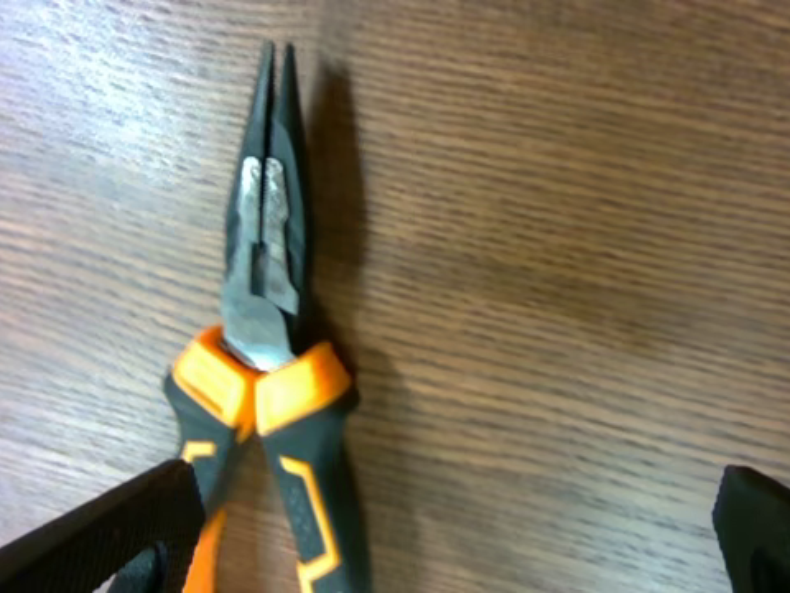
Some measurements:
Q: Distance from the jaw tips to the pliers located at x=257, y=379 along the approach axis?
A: Approximately 1.0 in.
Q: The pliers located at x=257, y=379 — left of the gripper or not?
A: yes
